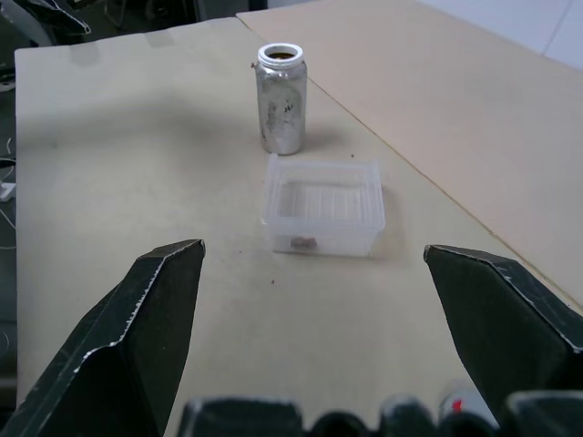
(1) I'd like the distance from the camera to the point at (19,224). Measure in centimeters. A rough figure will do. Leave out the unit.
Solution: 31
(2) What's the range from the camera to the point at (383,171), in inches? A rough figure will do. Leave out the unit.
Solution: 14
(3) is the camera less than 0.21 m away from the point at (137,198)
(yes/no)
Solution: no
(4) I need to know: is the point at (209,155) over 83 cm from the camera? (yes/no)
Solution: no
